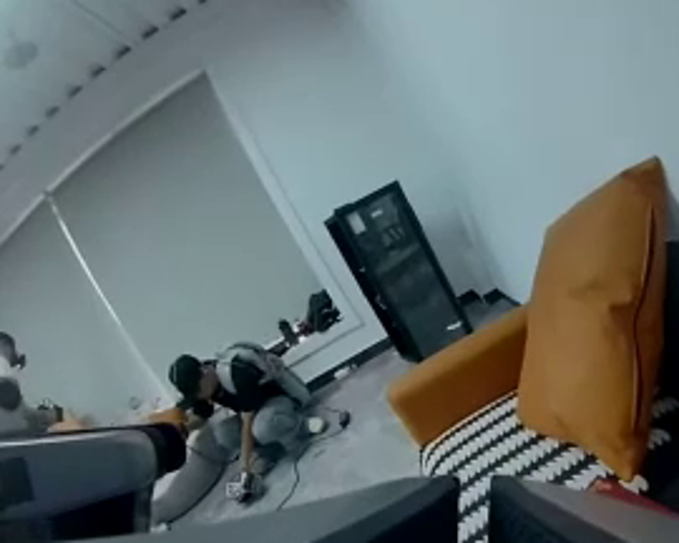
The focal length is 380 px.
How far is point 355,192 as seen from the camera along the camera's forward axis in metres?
2.64

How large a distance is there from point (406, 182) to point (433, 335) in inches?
43.31

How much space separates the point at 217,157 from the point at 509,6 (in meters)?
2.49

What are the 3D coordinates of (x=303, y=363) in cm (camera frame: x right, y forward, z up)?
(-28.4, 288.8, -67.0)

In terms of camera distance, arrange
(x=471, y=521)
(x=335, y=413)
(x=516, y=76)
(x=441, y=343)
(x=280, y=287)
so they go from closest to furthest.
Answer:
(x=471, y=521)
(x=516, y=76)
(x=441, y=343)
(x=335, y=413)
(x=280, y=287)

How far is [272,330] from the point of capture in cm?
304.5

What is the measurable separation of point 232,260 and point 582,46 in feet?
8.98

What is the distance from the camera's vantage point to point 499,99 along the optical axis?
3.207 ft

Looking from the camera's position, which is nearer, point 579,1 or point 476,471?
point 579,1

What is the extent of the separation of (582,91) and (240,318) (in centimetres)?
283.2

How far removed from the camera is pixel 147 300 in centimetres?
312.8

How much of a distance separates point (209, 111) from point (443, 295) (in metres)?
2.13

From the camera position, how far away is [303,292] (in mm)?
2952

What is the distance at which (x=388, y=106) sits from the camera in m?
2.51

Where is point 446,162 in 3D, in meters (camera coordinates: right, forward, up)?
(0.550, 1.983, 0.603)

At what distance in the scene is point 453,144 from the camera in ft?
5.44

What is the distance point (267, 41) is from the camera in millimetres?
2552

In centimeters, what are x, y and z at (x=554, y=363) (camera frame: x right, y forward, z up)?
(34.7, 54.8, -15.5)

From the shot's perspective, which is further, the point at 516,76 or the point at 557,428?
the point at 516,76

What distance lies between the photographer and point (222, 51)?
2.60 m

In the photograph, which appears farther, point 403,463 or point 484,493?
point 403,463

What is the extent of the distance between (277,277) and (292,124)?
1.08 m

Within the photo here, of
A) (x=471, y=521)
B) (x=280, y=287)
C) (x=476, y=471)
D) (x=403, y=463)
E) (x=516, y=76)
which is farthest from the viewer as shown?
(x=280, y=287)
